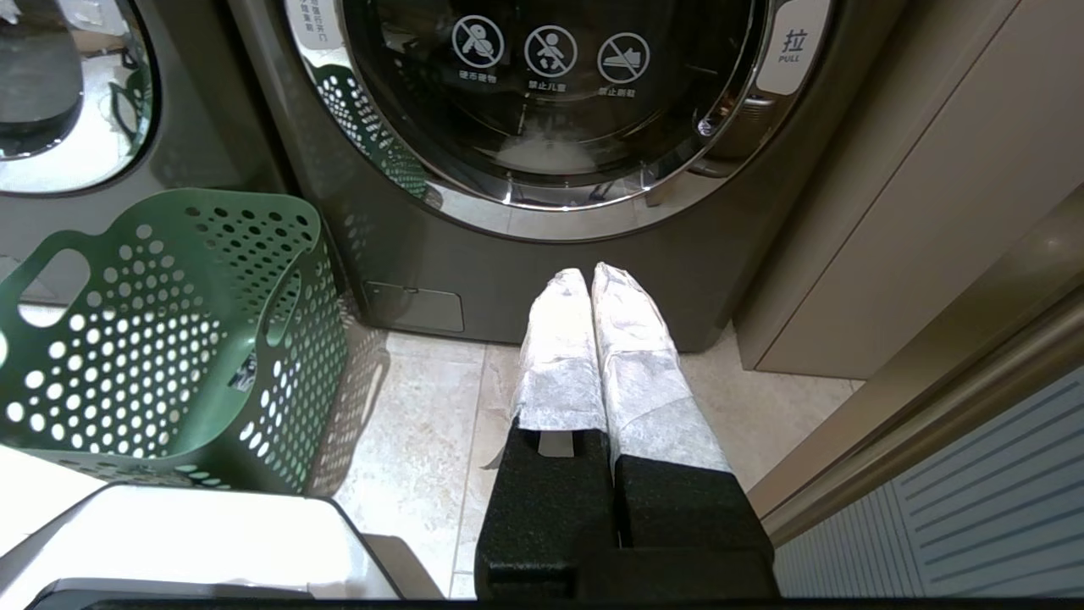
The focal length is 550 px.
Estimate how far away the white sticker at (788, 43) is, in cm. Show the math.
Real size ≈ 4.6 cm
Edge pixels: (771, 38), (815, 51)
Apparent size = √((815 − 771)² + (51 − 38)²) = 46 px
Depth = focal length × real size ÷ apparent size = 550 × 4.6 ÷ 46 = 55.0 cm
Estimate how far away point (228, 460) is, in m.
0.565
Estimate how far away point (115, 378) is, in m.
0.716
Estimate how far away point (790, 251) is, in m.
0.802
